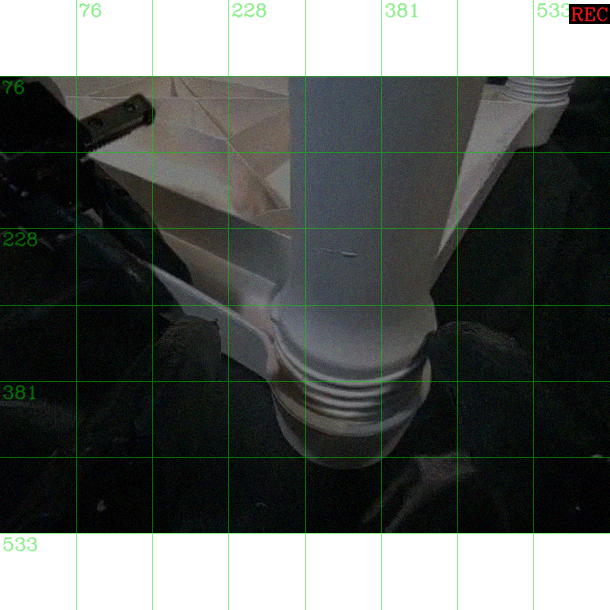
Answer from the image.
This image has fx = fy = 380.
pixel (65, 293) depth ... 0.195 meters
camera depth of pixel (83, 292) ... 0.196 meters
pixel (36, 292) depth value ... 0.195 meters
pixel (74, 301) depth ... 0.191 meters
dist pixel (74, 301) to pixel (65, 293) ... 0.009 meters
